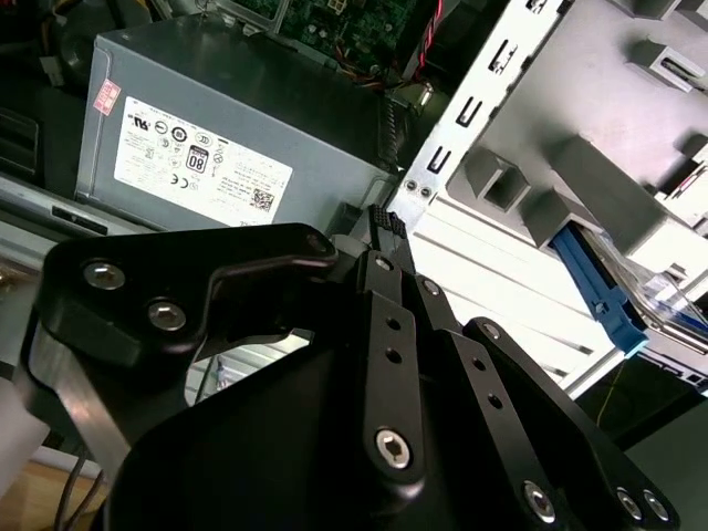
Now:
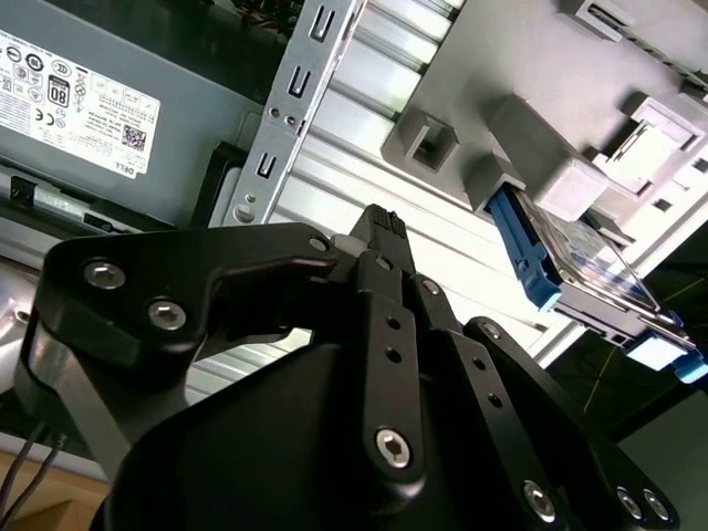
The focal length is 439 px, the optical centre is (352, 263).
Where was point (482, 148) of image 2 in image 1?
[544, 186]
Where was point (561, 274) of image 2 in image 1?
[644, 320]
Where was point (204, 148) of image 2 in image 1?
[327, 210]
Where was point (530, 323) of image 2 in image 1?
[573, 345]
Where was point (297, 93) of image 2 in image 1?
[434, 169]
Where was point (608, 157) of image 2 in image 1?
[667, 195]
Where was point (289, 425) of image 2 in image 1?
on the gripper
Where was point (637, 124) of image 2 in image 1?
[697, 165]
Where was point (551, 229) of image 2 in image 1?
[621, 269]
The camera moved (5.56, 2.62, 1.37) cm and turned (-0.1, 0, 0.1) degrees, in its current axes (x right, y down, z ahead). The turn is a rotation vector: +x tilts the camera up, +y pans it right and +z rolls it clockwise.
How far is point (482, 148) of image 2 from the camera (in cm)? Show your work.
In image 1: (544, 186)
Lens distortion: small
Without the rotation = (544, 186) rotated by (0.1, 0, -0.1) degrees = (544, 185)
Parallax in x = 544 − 482 = 62 px
Pixels from centre = 544 − 352 = 192 px
Depth = (focal length × move right − pixels from centre × move ahead) / parallax = (439 × 5.56 − 192 × 1.37) / 62 = (2440.84 − 263.04) / 62 = 2177.8 / 62 = 35.1 cm
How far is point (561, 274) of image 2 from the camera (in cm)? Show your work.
In image 1: (644, 320)
Lens distortion: small
Without the rotation = (644, 320) rotated by (0.1, 0, -0.1) degrees = (644, 319)
Parallax in x = 644 − 561 = 83 px
Pixels from centre = 644 − 352 = 292 px
Depth = (focal length × move right − pixels from centre × move ahead) / parallax = (439 × 5.56 − 292 × 1.37) / 83 = (2440.84 − 400.04) / 83 = 2040.8 / 83 = 24.6 cm
